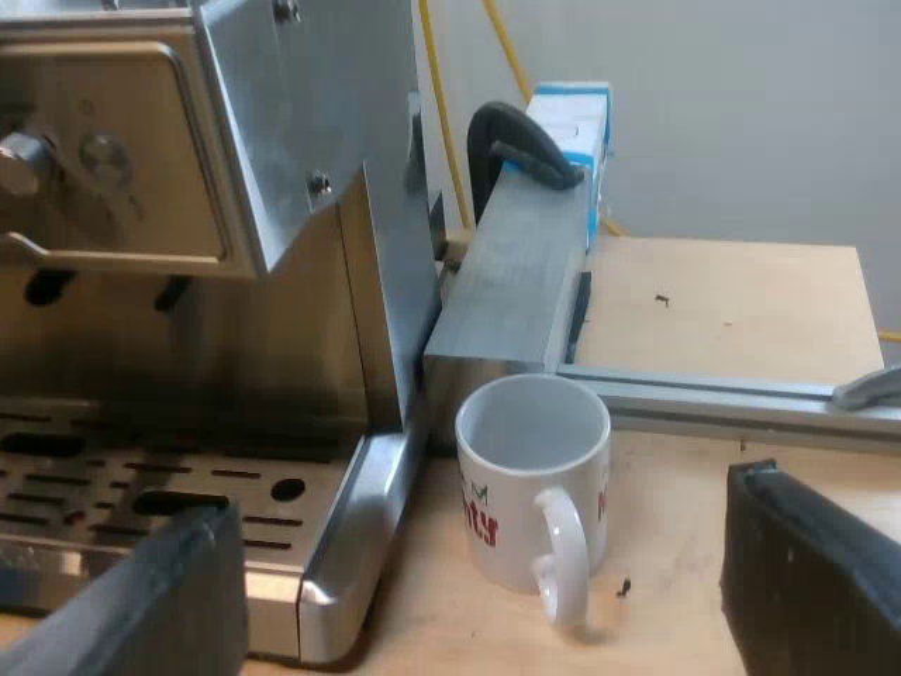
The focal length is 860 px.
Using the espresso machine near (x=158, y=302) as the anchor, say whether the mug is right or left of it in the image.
right
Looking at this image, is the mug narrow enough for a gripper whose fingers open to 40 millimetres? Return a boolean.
false
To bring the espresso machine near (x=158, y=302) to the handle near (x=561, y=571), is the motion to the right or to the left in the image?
right
